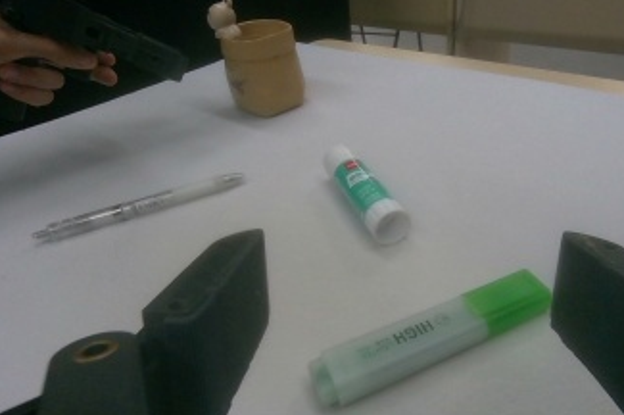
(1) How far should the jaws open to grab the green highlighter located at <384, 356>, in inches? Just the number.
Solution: 0.9
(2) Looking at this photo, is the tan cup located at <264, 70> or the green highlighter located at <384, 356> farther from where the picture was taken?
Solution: tan cup
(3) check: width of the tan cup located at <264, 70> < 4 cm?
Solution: No
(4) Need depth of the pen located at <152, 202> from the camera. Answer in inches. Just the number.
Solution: 12.3
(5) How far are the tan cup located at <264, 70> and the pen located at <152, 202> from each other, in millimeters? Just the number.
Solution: 172
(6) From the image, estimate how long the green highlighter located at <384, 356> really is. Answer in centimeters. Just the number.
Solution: 12.1
